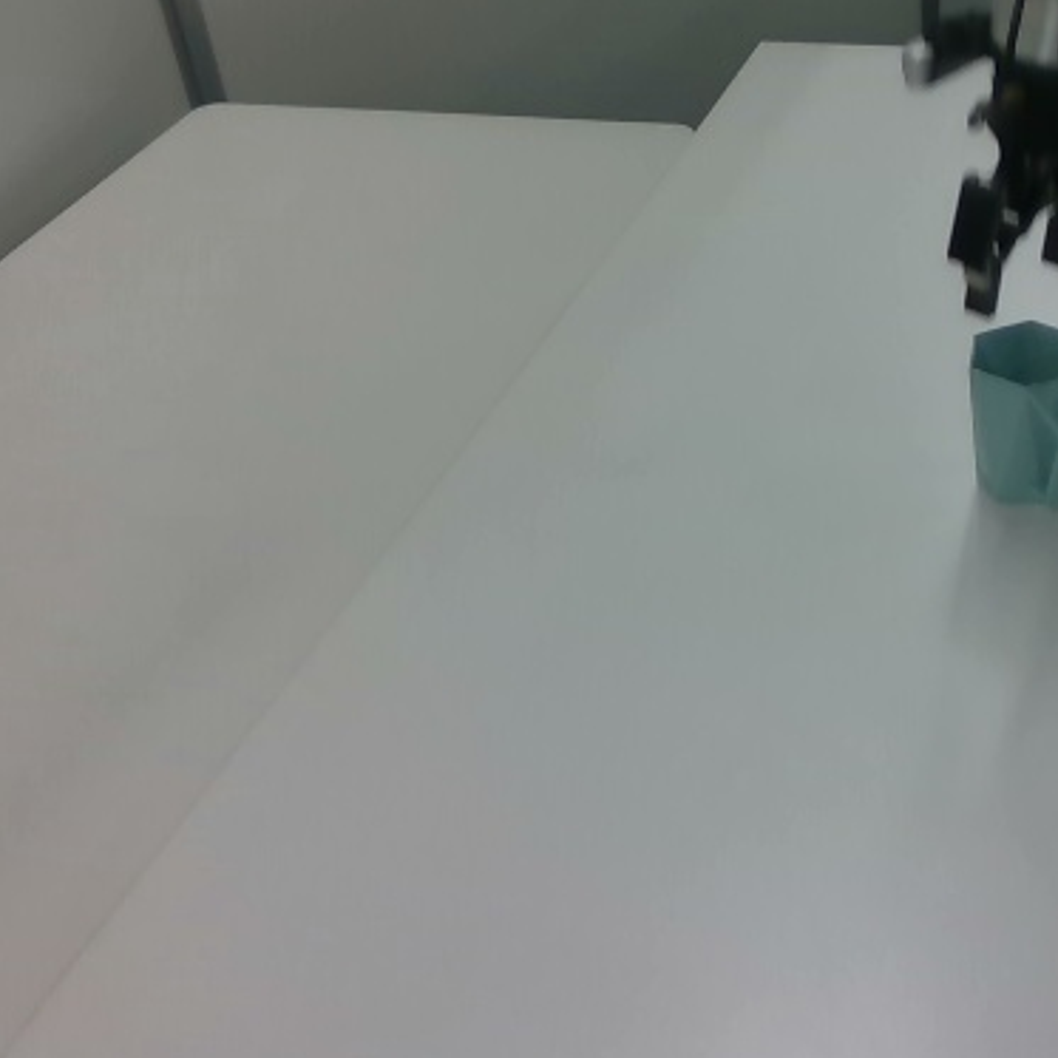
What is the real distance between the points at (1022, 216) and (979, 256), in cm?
4.1
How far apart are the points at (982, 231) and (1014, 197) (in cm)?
3.7
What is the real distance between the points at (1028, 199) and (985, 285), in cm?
5.9
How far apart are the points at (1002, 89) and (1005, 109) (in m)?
0.01
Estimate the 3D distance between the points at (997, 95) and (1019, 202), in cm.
7.0
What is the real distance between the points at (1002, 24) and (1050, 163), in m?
0.10
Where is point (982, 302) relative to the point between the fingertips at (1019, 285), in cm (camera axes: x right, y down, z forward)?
-3.3, 1.7, -4.4
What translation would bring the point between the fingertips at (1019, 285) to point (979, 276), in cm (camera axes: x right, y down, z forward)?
-3.5, 0.1, -4.9
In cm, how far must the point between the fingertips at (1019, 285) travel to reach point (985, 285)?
6.1
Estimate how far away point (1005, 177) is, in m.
1.07
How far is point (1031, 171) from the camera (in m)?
1.08
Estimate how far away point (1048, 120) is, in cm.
105.1
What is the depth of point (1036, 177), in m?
1.09
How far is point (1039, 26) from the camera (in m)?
1.01
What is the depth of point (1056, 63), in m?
1.02
